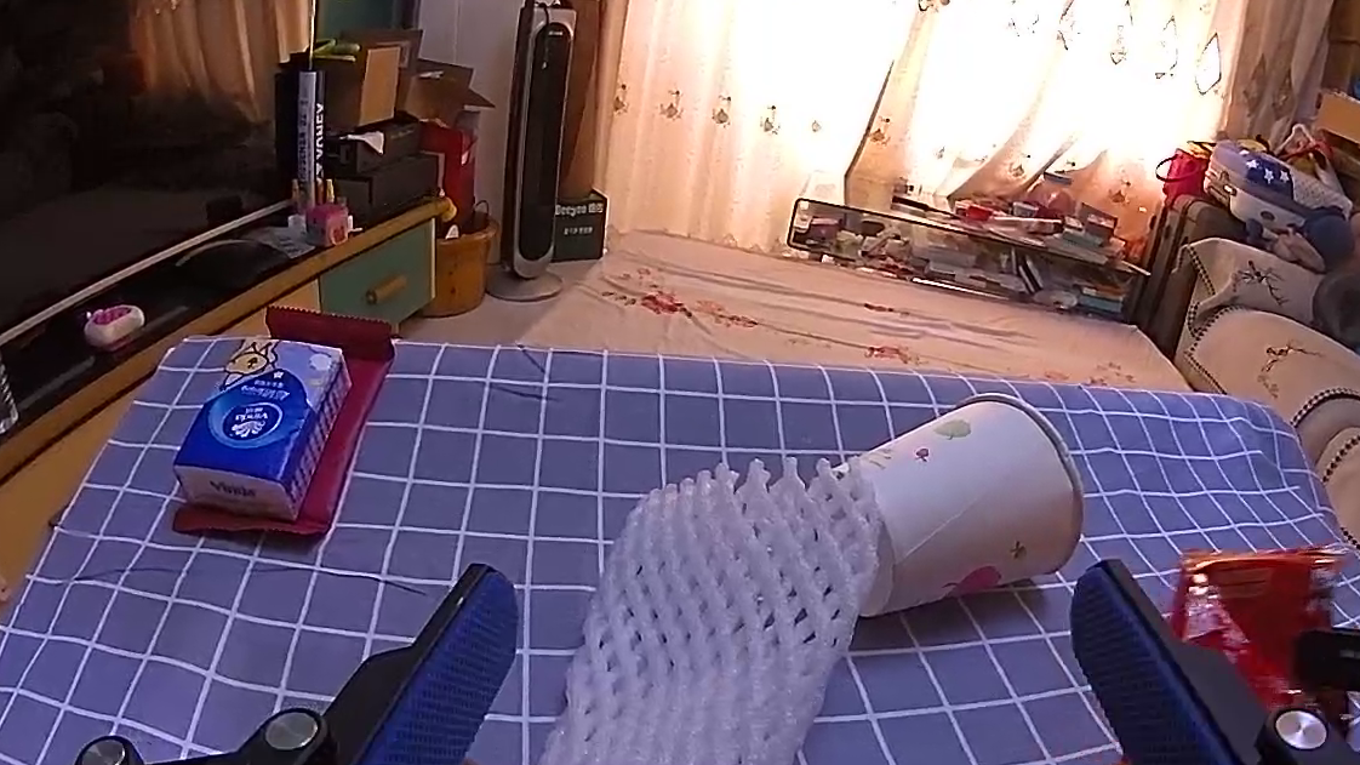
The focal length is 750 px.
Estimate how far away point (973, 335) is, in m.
2.056
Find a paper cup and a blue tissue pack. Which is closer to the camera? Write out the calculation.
Paper cup: at (976, 495), depth ≈ 24.5 cm
Blue tissue pack: at (249, 456), depth ≈ 22.0 cm
Depths: 22.0 < 24.5
Answer: blue tissue pack
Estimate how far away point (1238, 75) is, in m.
2.353
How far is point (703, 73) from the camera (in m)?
2.550
